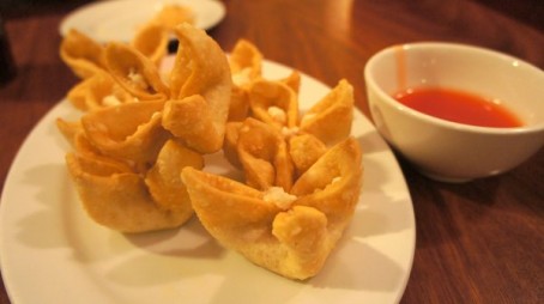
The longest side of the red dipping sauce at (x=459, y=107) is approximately 2.9 inches.
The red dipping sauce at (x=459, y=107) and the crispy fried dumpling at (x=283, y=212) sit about 5.7 inches from each other.
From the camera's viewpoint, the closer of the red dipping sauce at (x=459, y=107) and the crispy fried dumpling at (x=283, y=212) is the crispy fried dumpling.
